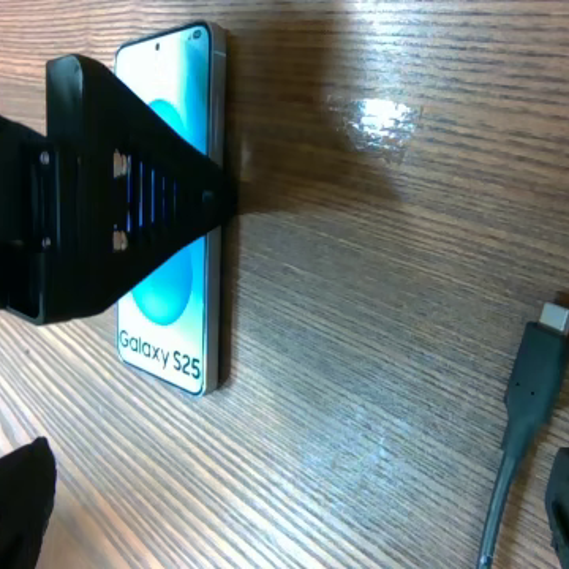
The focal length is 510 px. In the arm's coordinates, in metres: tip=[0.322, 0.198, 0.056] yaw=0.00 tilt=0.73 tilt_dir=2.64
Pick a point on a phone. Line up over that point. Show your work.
Phone: at (168, 64)
Spot straight below the gripper: (448, 384)
Error right in the image ≈ -0.113 m
Error up in the image ≈ 0.108 m
Image right, in the arm's axes = (cos(yaw), sin(yaw)) = (cos(0.00), sin(0.00)) = (1.000, 0.000)
Image up, in the arm's axes = (-sin(yaw), cos(yaw)) = (0.000, 1.000)
Move = error right * image right + error up * image up = -0.113 * (1.000, 0.000) + 0.108 * (0.000, 1.000) = (-0.113, 0.108) m
Target = tip + move = (0.322, 0.198) + (-0.113, 0.108) = (0.209, 0.306) m
Length of the move = sqrt((-0.113)^2 + 0.108^2) = 0.156 m
Already lined up (within 0.02 m)? 0.156 >= 0.02, so no
